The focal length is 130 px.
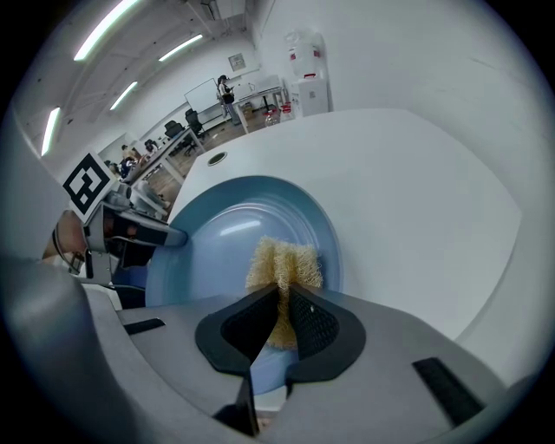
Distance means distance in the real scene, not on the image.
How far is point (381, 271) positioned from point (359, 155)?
0.665ft

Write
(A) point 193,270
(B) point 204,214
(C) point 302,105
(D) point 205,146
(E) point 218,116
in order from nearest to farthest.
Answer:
1. (A) point 193,270
2. (B) point 204,214
3. (C) point 302,105
4. (D) point 205,146
5. (E) point 218,116

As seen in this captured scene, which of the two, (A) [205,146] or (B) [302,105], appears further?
(A) [205,146]

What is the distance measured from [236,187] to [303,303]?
0.553 feet

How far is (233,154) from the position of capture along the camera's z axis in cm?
32.2

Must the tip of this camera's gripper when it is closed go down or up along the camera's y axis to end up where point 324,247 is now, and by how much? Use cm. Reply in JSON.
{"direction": "up", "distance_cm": 2.7}

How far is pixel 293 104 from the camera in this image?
3.679 feet

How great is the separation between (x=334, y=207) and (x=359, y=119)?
1.179 feet

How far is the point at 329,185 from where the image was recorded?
18.5 cm

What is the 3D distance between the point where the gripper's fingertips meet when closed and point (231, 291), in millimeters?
67

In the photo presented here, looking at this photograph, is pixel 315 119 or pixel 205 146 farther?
pixel 205 146

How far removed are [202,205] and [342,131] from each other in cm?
34.6

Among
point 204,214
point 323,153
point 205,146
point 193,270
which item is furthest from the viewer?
point 205,146

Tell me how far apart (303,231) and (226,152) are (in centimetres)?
35.3

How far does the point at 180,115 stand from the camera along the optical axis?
300.2 centimetres

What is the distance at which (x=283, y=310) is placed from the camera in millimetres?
101

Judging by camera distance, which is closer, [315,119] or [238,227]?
[238,227]

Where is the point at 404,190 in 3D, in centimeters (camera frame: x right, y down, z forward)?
(17.7, -4.6, 15.0)

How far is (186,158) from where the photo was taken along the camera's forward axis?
2890 mm

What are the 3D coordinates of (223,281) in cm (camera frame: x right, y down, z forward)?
(-7.3, 7.2, 14.1)

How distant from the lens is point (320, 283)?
111 mm

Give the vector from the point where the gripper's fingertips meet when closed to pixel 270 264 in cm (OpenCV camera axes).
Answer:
(-0.5, -1.2, 1.1)

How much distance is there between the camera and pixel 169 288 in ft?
0.473

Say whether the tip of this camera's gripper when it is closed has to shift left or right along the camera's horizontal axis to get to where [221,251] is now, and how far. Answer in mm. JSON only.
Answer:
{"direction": "left", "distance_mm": 77}

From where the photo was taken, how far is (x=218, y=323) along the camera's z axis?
0.048 meters

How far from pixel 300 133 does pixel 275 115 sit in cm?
188.2

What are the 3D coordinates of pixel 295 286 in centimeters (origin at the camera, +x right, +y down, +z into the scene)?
(0.9, 5.3, 10.0)
